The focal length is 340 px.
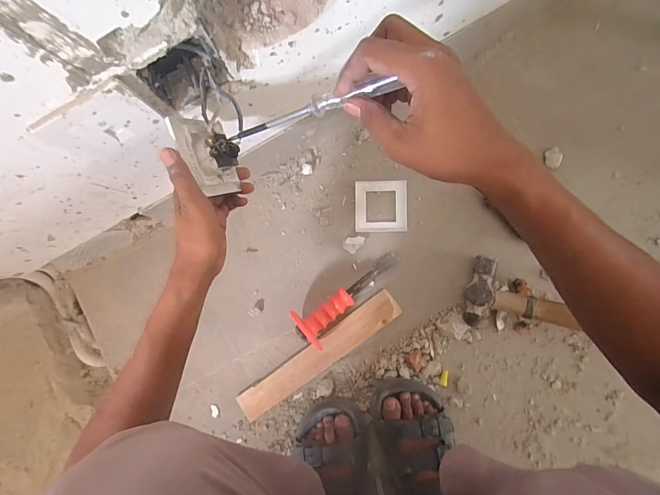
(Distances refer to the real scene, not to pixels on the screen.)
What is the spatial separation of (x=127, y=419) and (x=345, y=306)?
1.032ft

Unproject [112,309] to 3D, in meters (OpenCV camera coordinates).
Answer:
(-0.405, 0.116, 0.629)

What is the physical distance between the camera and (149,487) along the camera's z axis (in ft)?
0.595

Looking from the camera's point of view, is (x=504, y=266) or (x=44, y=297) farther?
(x=44, y=297)

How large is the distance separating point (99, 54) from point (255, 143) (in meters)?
0.249

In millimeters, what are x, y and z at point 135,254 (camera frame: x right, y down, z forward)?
(-359, 13, 625)

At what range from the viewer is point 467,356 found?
21.67 inches

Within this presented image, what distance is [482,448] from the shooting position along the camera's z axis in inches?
21.29

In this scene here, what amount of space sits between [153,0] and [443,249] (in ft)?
1.617

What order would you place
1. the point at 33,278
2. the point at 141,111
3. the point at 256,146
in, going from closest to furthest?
the point at 141,111, the point at 256,146, the point at 33,278

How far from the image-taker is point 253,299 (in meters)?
0.588

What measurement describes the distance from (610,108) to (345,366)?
23.99 inches

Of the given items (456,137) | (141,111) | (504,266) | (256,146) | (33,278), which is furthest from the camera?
(33,278)

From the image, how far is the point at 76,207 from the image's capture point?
1.387ft

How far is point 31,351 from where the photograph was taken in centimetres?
61.5

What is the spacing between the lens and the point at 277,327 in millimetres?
585

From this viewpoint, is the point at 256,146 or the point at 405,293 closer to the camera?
the point at 256,146

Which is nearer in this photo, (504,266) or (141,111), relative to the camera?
(141,111)

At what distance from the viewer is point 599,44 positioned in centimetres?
55.8

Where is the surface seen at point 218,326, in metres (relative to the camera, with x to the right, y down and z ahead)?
(-0.194, 0.137, 0.587)

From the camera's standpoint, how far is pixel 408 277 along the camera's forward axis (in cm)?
57.3

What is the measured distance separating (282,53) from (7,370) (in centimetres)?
74.4

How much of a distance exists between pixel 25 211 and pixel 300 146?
0.375 metres
